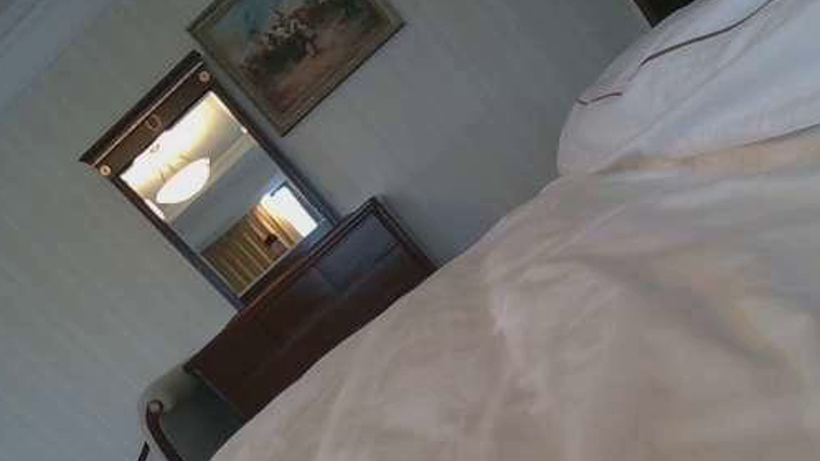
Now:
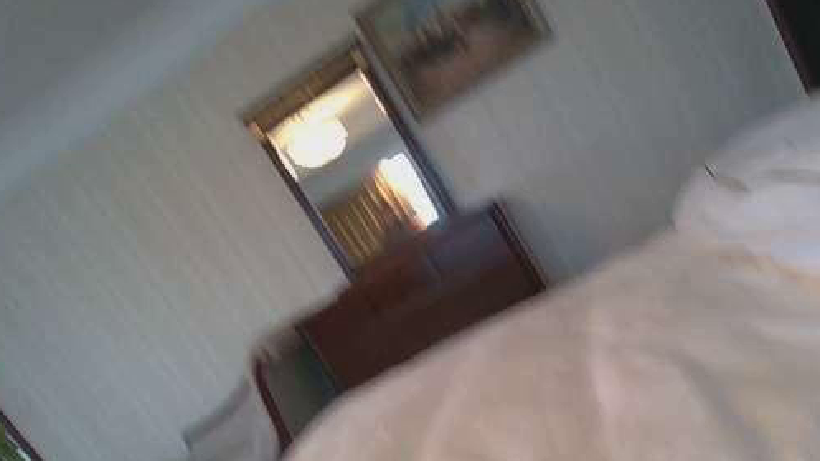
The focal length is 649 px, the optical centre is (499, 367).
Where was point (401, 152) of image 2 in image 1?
[273, 173]
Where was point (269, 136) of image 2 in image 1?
[123, 176]
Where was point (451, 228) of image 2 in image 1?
[335, 236]
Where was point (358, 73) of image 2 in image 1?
[210, 95]
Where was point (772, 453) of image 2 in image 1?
[709, 307]
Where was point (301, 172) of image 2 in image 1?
[167, 210]
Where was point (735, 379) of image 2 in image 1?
[647, 255]
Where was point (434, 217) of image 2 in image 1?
[318, 231]
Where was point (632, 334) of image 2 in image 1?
[528, 259]
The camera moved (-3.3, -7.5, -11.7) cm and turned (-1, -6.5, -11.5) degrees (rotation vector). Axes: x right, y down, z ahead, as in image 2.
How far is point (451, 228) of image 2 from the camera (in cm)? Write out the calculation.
Match in image 1: (335, 236)
Lens distortion: small
Without the rotation = (335, 236) rotated by (1, 6.5, 11.5) degrees = (440, 205)
Disparity in y = 205 - 228 = -23 px
Pixels from centre = 205 - 367 = -162 px
Depth = (focal length × move down - pixels from centre × move ahead) / disparity = (649 × (-7.5) - (-162) × (-11.7)) / (-23) = (-4867.5 - 1895.4) / (-23) = -6762.9 / (-23) = 294.0 cm
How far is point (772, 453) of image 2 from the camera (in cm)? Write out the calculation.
Match in image 1: (709, 307)
Lens distortion: small
Without the rotation = (709, 307) rotated by (1, 6.5, 11.5) degrees = (803, 345)
Disparity in y = 345 - 453 = -108 px
Pixels from centre = 345 - 367 = -22 px
Depth = (focal length × move down - pixels from centre × move ahead) / disparity = (649 × (-7.5) - (-22) × (-11.7)) / (-108) = (-4867.5 - 257.4) / (-108) = -5124.9 / (-108) = 47.5 cm
